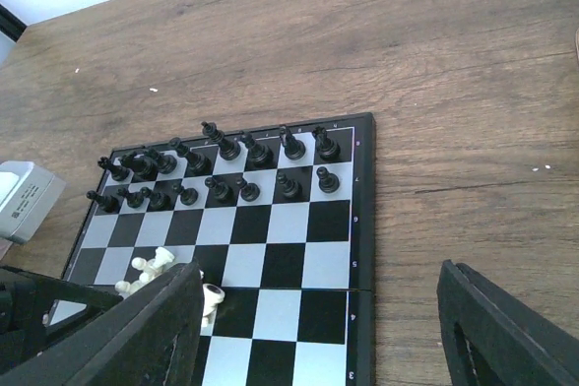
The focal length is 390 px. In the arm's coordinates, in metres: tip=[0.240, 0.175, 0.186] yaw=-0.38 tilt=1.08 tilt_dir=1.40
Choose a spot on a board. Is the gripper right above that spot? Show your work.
Board: pixel (291, 262)
Where the gripper would land: (420, 361)
Gap right in the picture ≈ -0.078 m
Gap up in the picture ≈ 0.063 m
Picture right, in the arm's axes = (cos(yaw), sin(yaw)) = (cos(-0.38), sin(-0.38)) = (0.929, -0.371)
Picture up, in the arm's axes = (-sin(yaw), cos(yaw)) = (0.371, 0.929)
Move = gap right · picture right + gap up · picture up = -0.078 · (0.929, -0.371) + 0.063 · (0.371, 0.929) = (-0.049, 0.087) m
Goal = tip + move = (0.240, 0.175) + (-0.049, 0.087) = (0.191, 0.262) m
Distance to move = √((-0.049)² + 0.087²) = 0.100 m
Lined up (within 0.02 m)? 0.100 ≥ 0.02, so no
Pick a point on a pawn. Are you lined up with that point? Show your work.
Pawn: pixel (329, 181)
Where the gripper would land: (420, 361)
Gap right in the picture ≈ -0.045 m
Gap up in the picture ≈ 0.116 m
Picture right, in the arm's axes = (cos(yaw), sin(yaw)) = (cos(-0.38), sin(-0.38)) = (0.929, -0.371)
Picture up, in the arm's axes = (-sin(yaw), cos(yaw)) = (0.371, 0.929)
Move = gap right · picture right + gap up · picture up = -0.045 · (0.929, -0.371) + 0.116 · (0.371, 0.929) = (0.001, 0.124) m
Goal = tip + move = (0.240, 0.175) + (0.001, 0.124) = (0.241, 0.299) m
Distance to move = √(0.001² + 0.124²) = 0.124 m
Lined up (within 0.02 m)? 0.124 ≥ 0.02, so no
